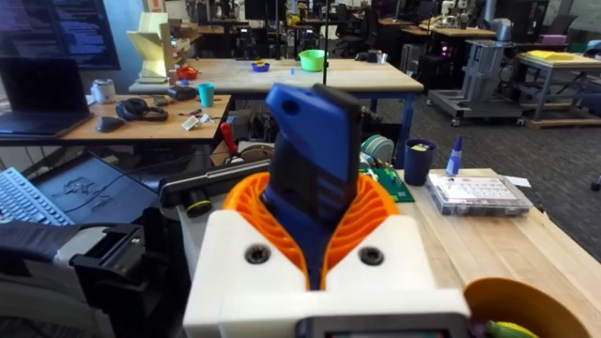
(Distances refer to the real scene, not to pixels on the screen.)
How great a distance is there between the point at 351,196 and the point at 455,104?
158.56 inches

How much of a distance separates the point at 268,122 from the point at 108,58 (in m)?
1.248

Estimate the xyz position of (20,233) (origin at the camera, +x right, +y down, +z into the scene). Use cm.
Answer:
(-30.7, 7.5, 37.1)

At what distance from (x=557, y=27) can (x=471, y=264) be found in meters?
5.178

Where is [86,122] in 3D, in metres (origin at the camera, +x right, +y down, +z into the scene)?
(-0.949, -0.182, 1.495)

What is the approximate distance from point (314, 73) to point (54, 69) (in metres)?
1.490

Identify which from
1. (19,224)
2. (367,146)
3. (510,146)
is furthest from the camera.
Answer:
(510,146)

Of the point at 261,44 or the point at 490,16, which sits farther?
the point at 490,16

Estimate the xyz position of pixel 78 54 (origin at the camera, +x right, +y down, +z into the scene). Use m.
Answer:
(-1.056, -0.511, 1.600)

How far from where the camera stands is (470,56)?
12.744ft

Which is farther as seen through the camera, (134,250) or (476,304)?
(476,304)

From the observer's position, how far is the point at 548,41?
13.161 ft

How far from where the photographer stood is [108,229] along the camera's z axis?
373mm

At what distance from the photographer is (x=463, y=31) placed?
4385mm

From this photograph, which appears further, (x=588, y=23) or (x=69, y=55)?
(x=588, y=23)

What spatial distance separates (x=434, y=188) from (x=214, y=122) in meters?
1.024

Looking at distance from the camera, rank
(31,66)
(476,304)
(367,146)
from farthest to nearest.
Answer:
(31,66)
(367,146)
(476,304)

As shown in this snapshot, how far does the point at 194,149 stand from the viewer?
4.549 feet

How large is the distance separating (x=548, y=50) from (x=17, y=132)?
16.336 feet

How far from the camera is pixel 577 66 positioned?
3413 mm

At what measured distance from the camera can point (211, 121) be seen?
1.523 metres

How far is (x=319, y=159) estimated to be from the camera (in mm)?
143

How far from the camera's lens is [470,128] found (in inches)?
138.00
